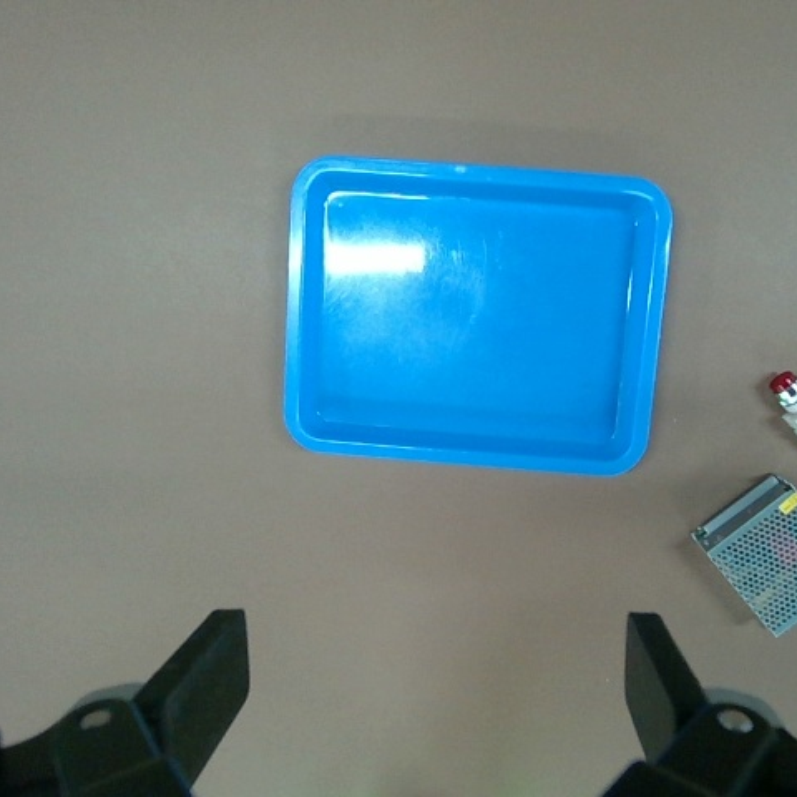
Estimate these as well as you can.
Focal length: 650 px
the blue tray near <477, 306> width across (inches) = 13
the blue tray near <477, 306> / the perforated metal box near <767, 543> distance (inches) = 14
the perforated metal box near <767, 543> distance from viewpoint (inches) = 23
